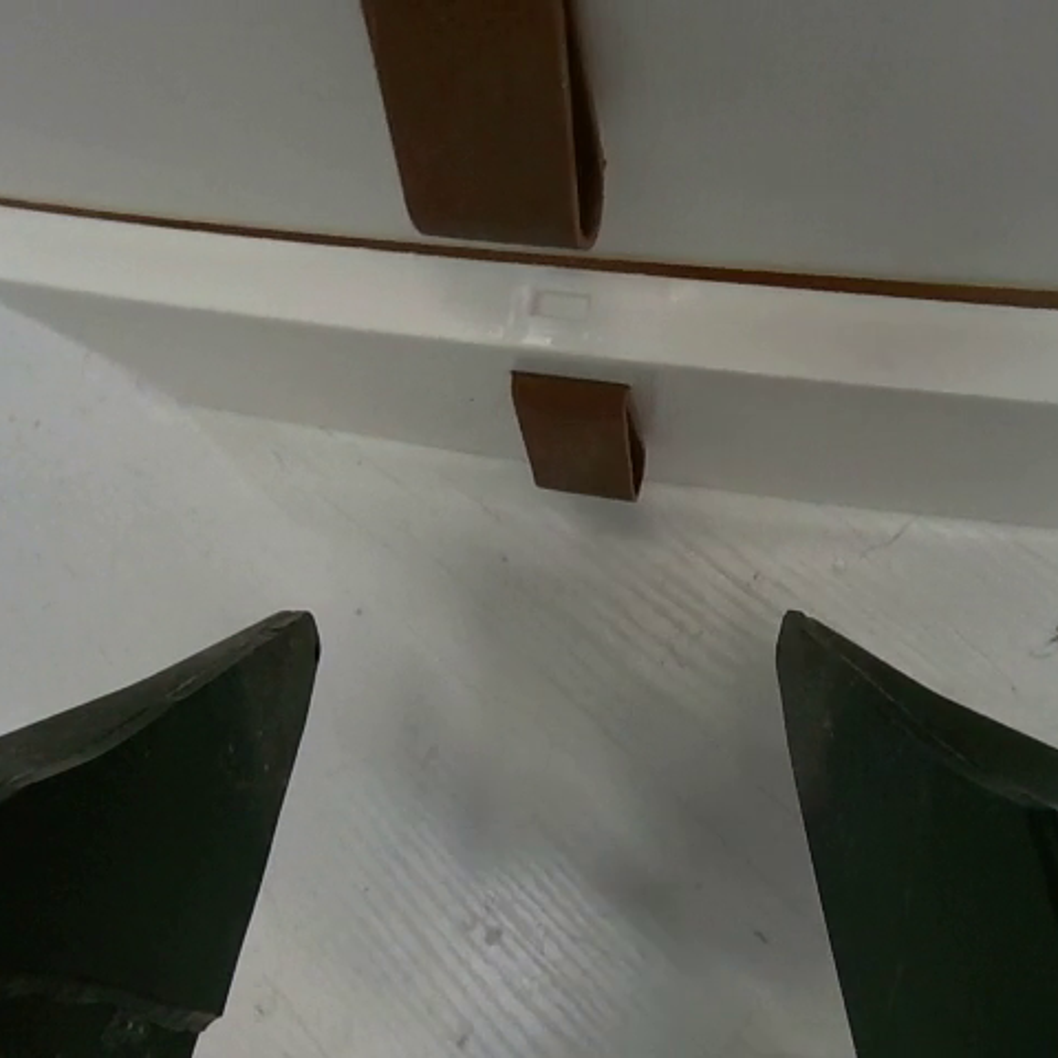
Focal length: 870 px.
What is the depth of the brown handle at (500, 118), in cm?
9.0
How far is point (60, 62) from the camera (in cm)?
10.7
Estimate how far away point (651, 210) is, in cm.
11.5
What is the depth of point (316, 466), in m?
0.215
